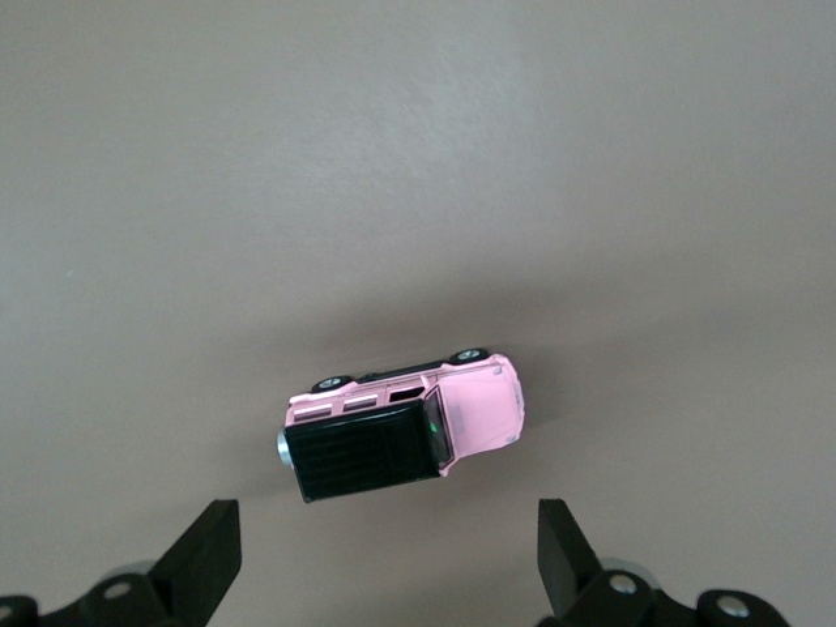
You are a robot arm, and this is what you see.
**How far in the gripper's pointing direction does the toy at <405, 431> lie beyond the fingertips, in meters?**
0.076

